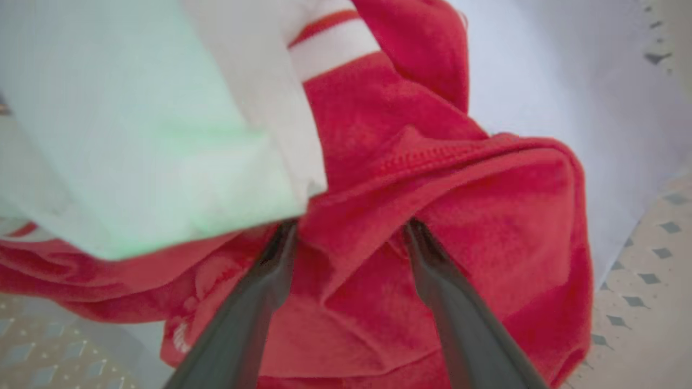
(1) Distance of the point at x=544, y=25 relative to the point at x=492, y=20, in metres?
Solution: 0.030 m
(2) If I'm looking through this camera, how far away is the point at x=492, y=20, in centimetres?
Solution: 12.4 cm
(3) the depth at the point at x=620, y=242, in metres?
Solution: 0.254 m
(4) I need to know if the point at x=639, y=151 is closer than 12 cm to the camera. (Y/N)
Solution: N
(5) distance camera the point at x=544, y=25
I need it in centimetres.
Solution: 12.8 cm
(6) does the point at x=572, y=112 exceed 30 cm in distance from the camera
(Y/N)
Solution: N
